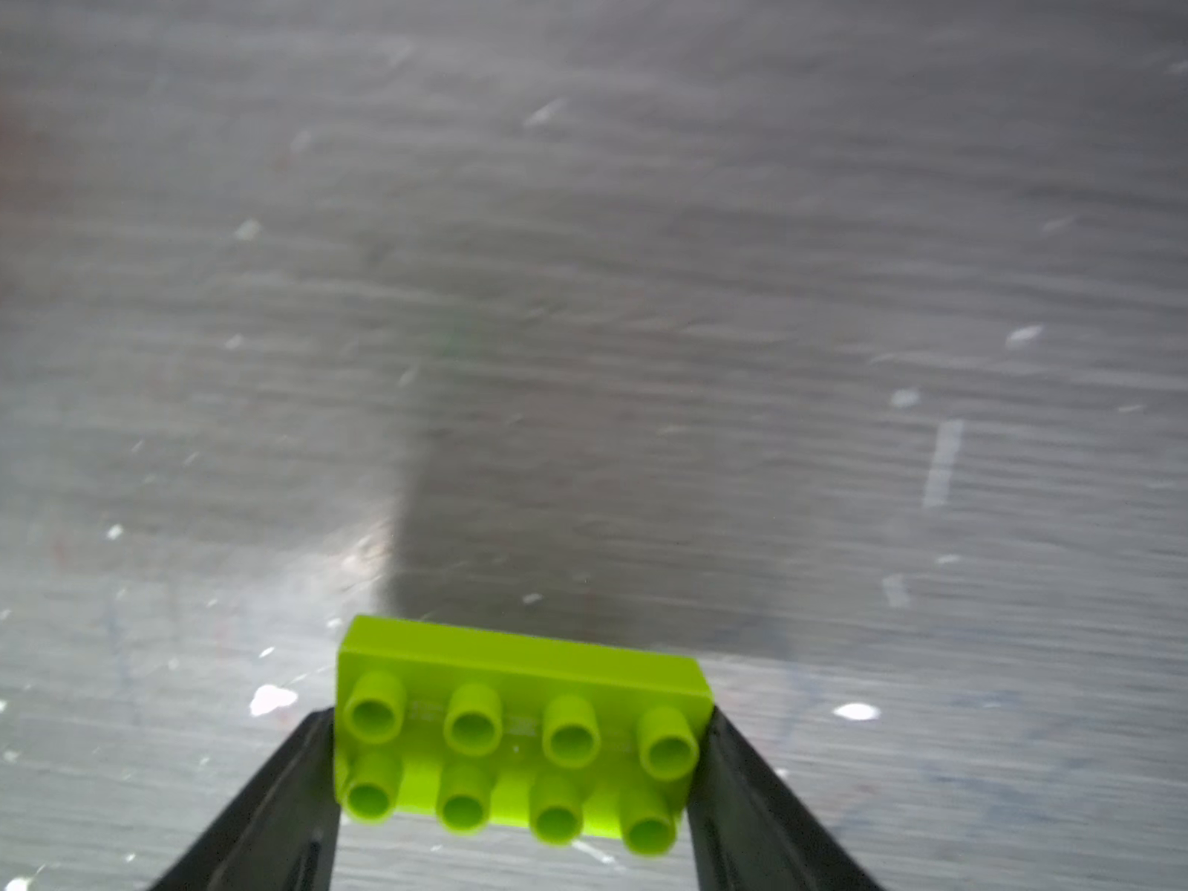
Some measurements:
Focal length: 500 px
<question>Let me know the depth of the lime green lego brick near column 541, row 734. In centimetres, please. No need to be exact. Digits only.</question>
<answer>8</answer>
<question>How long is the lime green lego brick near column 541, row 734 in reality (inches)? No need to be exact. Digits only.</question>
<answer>2</answer>
